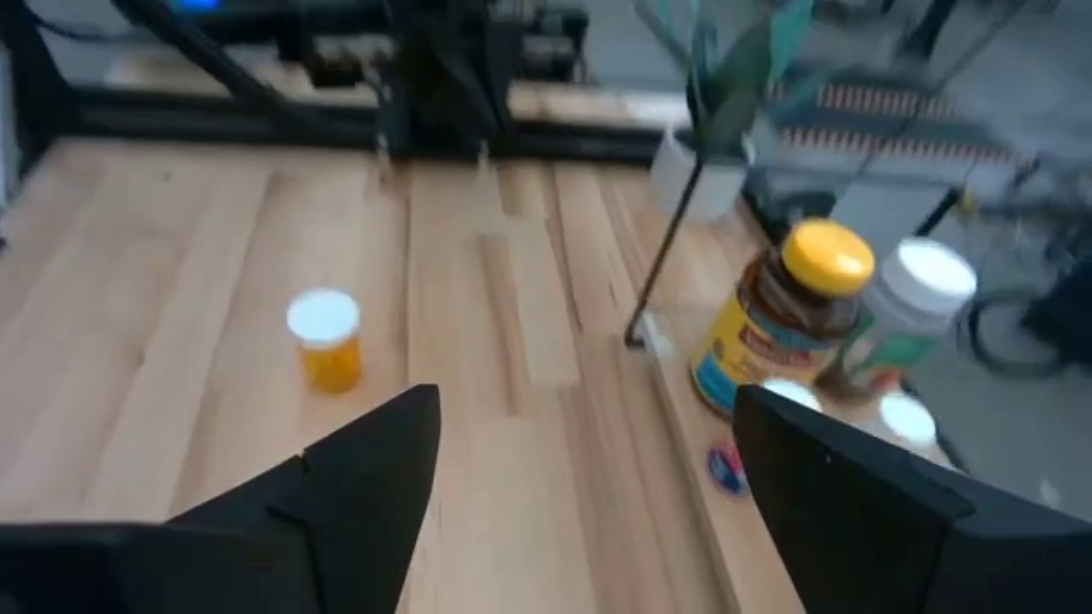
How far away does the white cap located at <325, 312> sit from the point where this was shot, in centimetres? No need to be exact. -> About 36 cm.
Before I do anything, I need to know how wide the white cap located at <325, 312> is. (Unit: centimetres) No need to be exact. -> About 4 cm.
